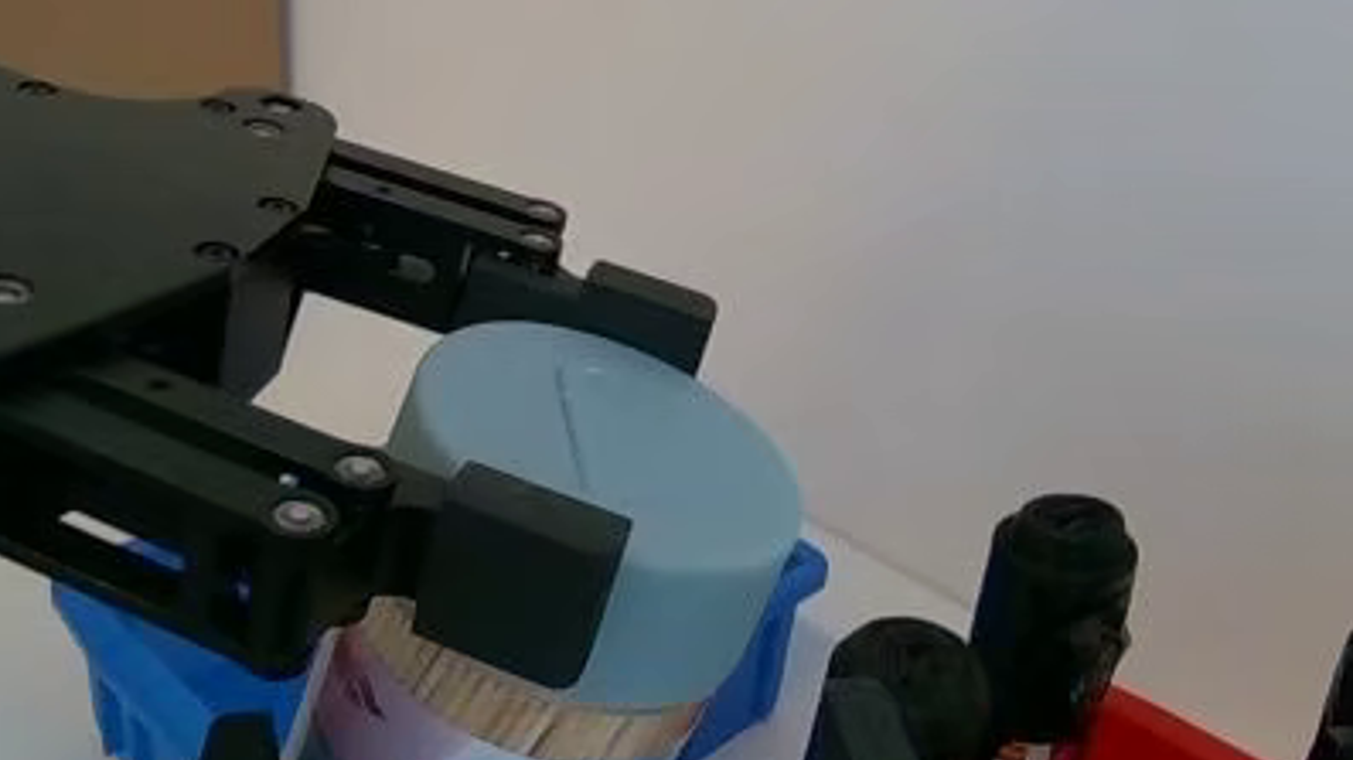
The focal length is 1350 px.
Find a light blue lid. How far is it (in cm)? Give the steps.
Pixel: (560, 407)
Edge pixels: (495, 324), (735, 663)
Apparent size = √((735 - 495)² + (663 - 324)²) = 415 px
True size ≈ 5.1 cm
Distance from the camera = focal length × true size / apparent size = 1350 × 5.1 / 415 = 16.6 cm
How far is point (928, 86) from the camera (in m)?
0.557
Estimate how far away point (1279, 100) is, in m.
0.458
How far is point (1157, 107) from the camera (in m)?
0.489
